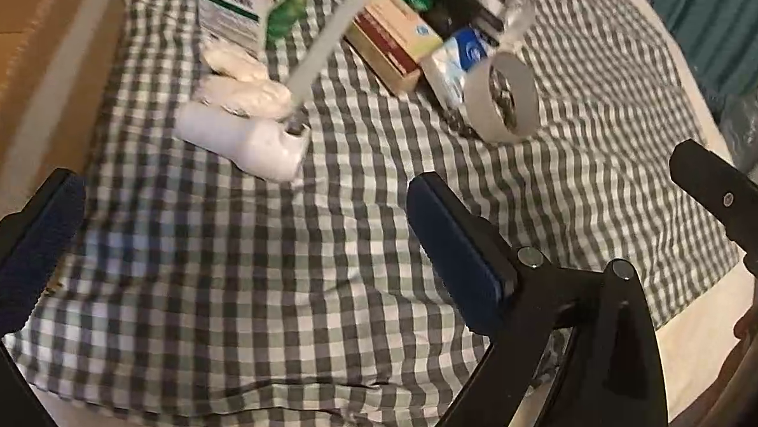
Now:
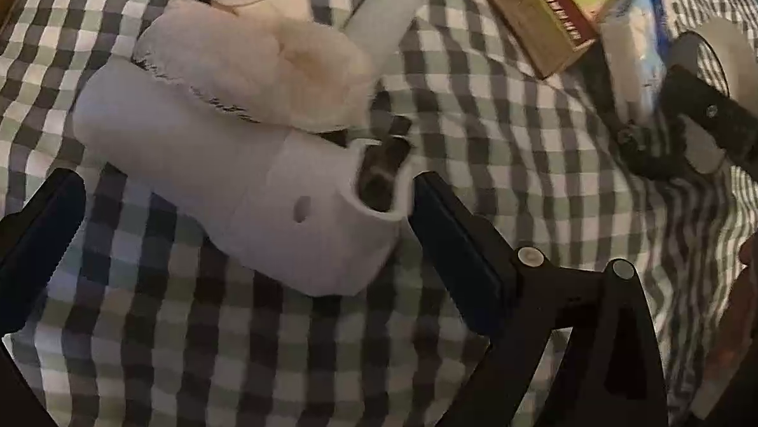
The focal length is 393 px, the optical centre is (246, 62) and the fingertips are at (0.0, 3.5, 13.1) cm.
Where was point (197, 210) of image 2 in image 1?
[228, 152]
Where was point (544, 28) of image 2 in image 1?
[389, 71]
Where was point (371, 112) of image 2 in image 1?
[297, 114]
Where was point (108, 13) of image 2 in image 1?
[172, 84]
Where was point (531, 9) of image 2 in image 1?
[382, 62]
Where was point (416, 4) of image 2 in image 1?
[319, 69]
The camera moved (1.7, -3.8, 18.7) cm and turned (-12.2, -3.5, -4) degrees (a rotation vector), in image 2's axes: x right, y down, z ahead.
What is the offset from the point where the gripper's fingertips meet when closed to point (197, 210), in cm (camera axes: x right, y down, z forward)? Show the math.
Match in image 1: (228, 152)
Lens distortion: small
With the camera's turn undone = (228, 152) rotated by (12.2, 3.5, 4) degrees = (249, 66)
Disparity in y = 66 - 210 = -144 px
Pixels from centre = 66 - 62 = 4 px
Depth = (focal length × move down - pixels from centre × move ahead) / disparity = (393 × (-3.8) - 4 × 18.7) / (-144) = (-1493.4 - 74.8) / (-144) = -1568.2 / (-144) = 10.9 cm
Right of the camera ≈ -1.4 cm
Down from the camera ≈ 4.3 cm
From the fingertips = (right, down, depth) - fingertips = (-1.4, 4.3, 10.9) - (0.0, 3.5, 13.1) = (-1.4, 0.8, -2.2) cm
Between the fingers? yes
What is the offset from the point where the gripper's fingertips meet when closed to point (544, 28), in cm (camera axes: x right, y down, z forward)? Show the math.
Match in image 1: (389, 71)
Lens distortion: too large to triangulate
Depth ≈ 13.8 cm
Right of the camera ≈ 13.4 cm
Down from the camera ≈ -1.5 cm
From the fingertips = (right, down, depth) - fingertips = (13.4, -1.5, 13.8) - (0.0, 3.5, 13.1) = (13.4, -5.0, 0.7) cm
Between the fingers? no
